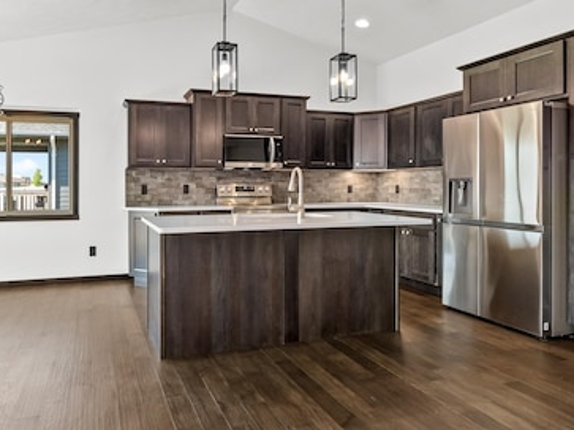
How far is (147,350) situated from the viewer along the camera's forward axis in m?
3.25

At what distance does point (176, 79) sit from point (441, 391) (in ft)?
14.4

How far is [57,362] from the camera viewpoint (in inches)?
115

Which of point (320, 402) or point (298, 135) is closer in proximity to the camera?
point (320, 402)

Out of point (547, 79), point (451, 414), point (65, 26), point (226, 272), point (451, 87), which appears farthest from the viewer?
point (451, 87)

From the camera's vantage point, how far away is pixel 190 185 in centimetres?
583

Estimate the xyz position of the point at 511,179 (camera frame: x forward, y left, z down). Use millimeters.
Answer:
(4044, -1721, -295)

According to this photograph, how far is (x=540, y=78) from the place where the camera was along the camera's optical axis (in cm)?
402

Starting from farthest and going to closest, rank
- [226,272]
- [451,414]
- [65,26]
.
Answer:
1. [65,26]
2. [226,272]
3. [451,414]

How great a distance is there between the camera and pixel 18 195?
505 cm

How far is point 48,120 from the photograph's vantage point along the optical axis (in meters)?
5.09

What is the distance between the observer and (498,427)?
2480mm

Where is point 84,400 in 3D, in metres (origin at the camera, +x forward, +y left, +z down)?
(2.42, 1.09, 0.99)

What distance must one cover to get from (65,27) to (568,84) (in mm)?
4733

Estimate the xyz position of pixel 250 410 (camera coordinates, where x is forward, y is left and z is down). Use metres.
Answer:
(2.47, 0.21, 1.00)

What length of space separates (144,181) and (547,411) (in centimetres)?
441

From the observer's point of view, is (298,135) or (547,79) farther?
(298,135)

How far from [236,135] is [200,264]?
2.76 m

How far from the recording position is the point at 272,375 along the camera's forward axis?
9.68 feet

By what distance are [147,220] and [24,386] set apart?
4.57ft

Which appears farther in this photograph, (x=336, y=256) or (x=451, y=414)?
(x=336, y=256)

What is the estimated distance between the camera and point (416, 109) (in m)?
5.85

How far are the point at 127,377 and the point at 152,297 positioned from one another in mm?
744
